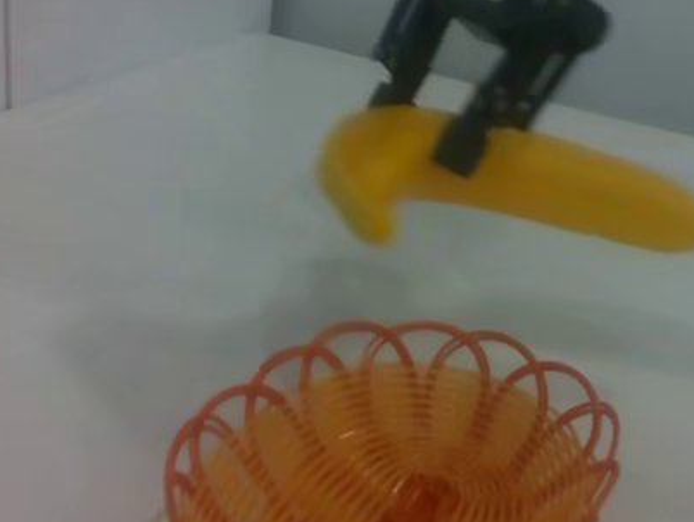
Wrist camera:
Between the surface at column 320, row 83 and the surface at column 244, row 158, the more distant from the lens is the surface at column 320, row 83.
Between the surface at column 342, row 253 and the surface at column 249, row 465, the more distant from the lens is the surface at column 342, row 253.
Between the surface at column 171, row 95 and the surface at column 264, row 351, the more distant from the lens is the surface at column 171, row 95.
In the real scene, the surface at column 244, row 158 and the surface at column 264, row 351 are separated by 26.5cm, point to point.
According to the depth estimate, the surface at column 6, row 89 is 75.6cm from the camera.
